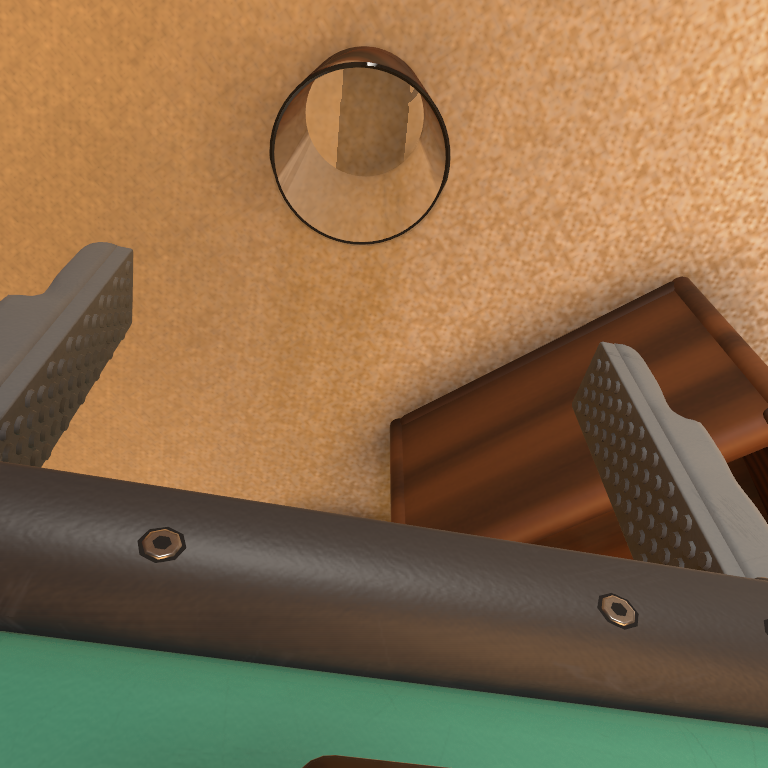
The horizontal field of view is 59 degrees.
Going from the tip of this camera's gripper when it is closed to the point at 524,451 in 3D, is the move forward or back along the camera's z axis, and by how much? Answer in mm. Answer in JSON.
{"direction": "forward", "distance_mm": 197}

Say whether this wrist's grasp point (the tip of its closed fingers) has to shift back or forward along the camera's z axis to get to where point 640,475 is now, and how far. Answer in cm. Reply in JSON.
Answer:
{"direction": "back", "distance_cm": 3.0}

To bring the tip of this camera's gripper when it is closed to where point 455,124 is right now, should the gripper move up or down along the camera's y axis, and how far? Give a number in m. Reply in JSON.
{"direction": "up", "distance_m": 0.121}

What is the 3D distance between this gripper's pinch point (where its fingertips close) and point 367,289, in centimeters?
24.1

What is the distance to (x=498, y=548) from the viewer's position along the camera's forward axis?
80 millimetres

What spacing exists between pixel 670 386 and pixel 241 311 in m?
0.24

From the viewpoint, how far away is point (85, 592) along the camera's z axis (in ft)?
0.21

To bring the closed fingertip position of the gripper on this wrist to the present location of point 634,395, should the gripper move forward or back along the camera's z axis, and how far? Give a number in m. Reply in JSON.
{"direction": "back", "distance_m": 0.018}

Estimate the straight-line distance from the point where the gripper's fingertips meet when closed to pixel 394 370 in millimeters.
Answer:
269

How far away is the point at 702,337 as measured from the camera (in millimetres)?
351

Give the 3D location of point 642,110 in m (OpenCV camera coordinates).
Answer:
(0.132, -0.140, 0.347)

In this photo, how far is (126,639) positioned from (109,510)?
15mm

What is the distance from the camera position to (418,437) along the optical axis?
0.43m

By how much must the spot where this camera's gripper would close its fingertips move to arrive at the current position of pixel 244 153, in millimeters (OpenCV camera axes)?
(-70, -109, 194)

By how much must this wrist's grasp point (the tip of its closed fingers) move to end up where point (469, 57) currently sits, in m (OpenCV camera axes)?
(0.046, -0.148, 0.169)

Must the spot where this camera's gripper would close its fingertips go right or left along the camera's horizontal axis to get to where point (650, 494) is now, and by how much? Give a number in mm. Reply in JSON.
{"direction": "right", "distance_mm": 55}

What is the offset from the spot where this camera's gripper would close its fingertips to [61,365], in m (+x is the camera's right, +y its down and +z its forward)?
(-0.052, 0.009, -0.046)

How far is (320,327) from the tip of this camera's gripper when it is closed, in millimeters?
255

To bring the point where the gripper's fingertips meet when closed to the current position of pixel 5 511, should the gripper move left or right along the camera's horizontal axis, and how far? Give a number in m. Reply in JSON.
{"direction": "left", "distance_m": 0.035}

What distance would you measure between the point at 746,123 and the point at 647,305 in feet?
0.34
